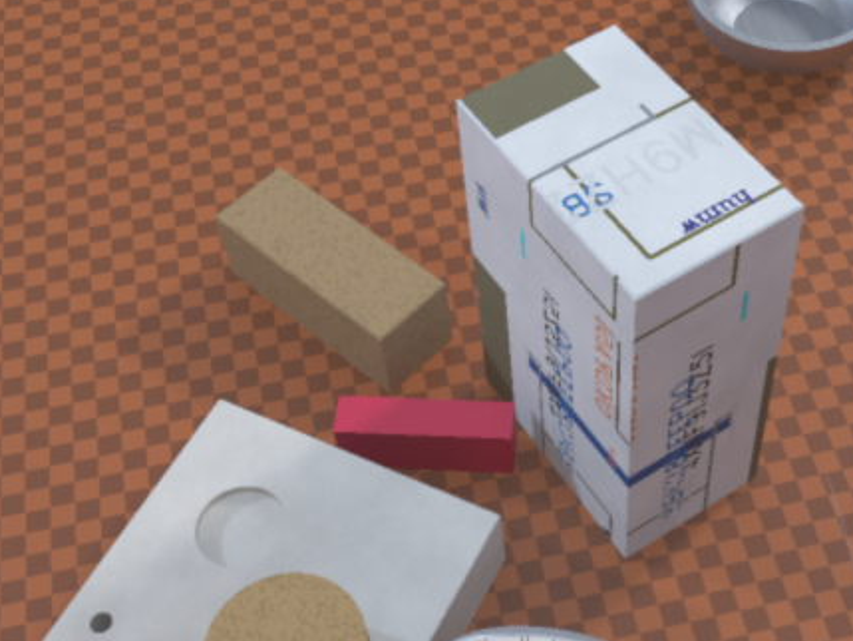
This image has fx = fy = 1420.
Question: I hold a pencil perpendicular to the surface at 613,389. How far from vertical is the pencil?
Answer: 90°.

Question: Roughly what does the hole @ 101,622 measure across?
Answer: 0.3 inches.

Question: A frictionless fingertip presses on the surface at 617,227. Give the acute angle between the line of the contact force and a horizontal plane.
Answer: 90°.

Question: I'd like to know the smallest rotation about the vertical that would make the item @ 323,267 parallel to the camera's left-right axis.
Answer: 44°.

